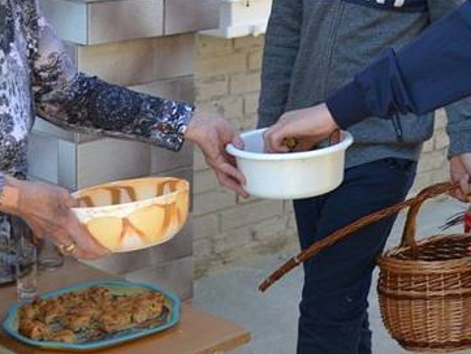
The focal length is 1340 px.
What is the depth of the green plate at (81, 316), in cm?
264.5
